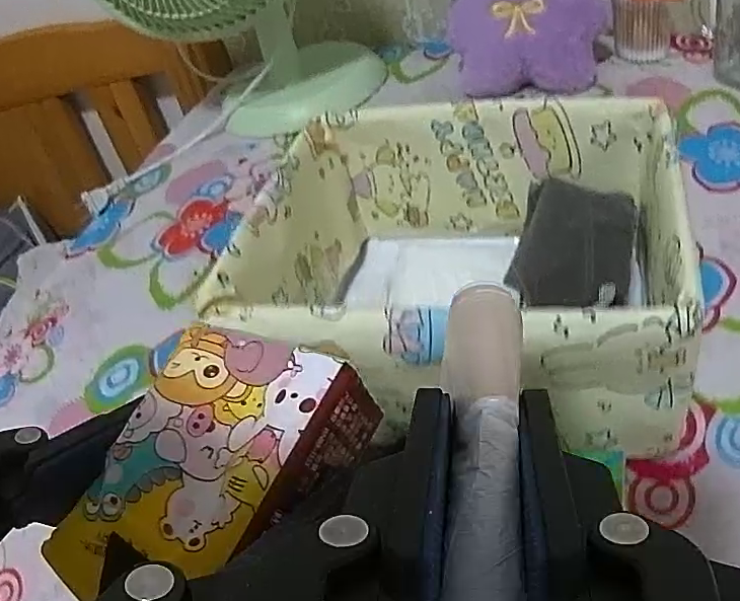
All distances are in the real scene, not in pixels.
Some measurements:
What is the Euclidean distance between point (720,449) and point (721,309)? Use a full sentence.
The Euclidean distance from point (720,449) to point (721,309) measures 8.7 cm.

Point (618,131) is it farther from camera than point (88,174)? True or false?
False

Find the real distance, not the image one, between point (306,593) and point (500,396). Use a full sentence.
The actual distance between point (306,593) and point (500,396) is close to 5.7 cm.

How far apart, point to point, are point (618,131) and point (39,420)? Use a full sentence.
The distance from point (618,131) to point (39,420) is 39.9 cm.

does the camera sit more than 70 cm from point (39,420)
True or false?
False

